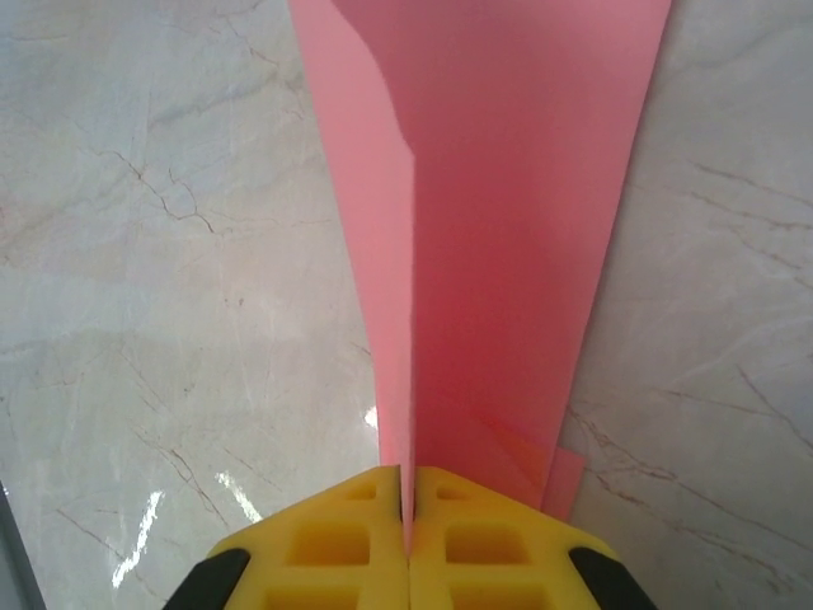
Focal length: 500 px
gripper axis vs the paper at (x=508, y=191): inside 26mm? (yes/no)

No

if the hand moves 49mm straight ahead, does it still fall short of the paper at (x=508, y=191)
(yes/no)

No

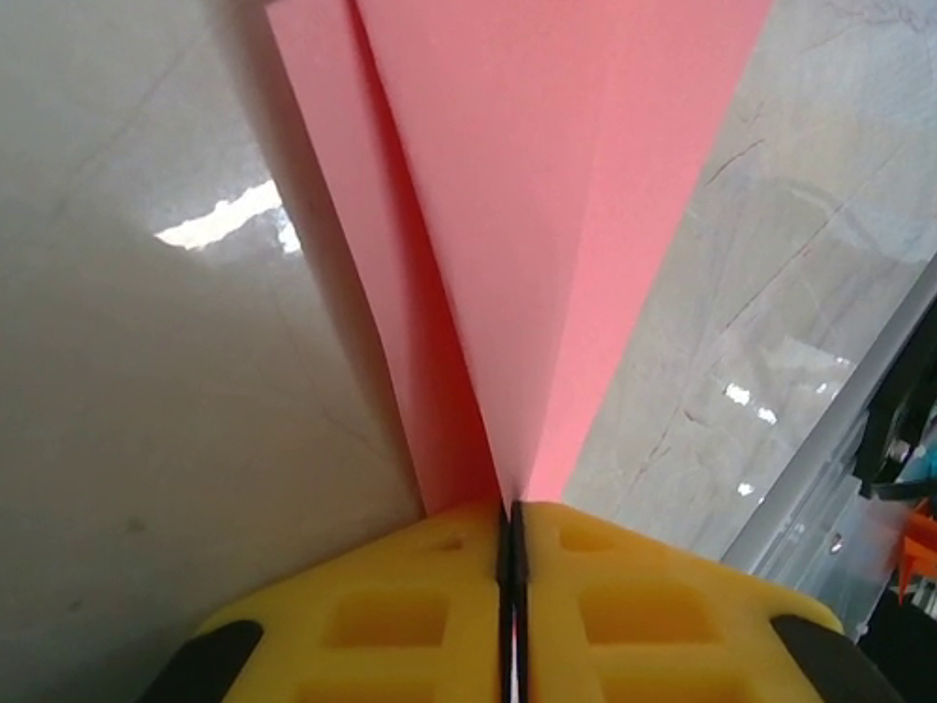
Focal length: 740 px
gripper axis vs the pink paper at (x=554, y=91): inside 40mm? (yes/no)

No

